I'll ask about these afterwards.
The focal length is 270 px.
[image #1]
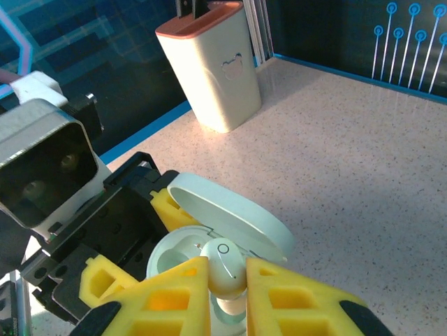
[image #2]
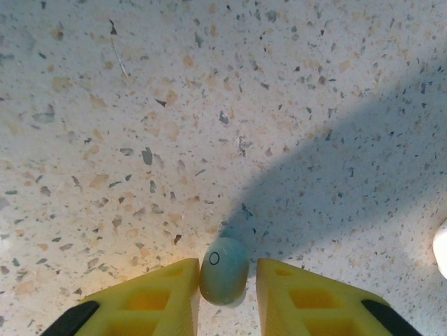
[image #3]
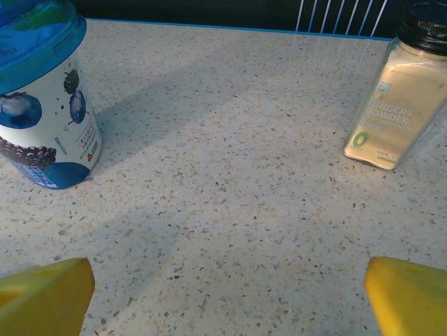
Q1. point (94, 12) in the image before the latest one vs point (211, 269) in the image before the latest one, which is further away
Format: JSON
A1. {"result": "point (211, 269) in the image before the latest one"}

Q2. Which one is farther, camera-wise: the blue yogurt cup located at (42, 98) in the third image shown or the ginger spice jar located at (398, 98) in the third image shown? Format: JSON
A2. {"result": "ginger spice jar"}

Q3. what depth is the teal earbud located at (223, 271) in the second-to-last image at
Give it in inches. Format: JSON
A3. {"result_in": 3.4}

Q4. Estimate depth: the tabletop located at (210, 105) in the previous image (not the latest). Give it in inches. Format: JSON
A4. {"result_in": 3.3}

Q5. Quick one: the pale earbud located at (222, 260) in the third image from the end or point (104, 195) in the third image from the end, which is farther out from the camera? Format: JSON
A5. {"result": "point (104, 195) in the third image from the end"}

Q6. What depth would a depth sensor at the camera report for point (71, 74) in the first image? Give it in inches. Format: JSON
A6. {"result_in": 21.6}

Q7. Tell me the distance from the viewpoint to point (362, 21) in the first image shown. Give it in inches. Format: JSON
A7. {"result_in": 20.2}

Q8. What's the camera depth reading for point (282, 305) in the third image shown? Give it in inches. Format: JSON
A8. {"result_in": 5.9}

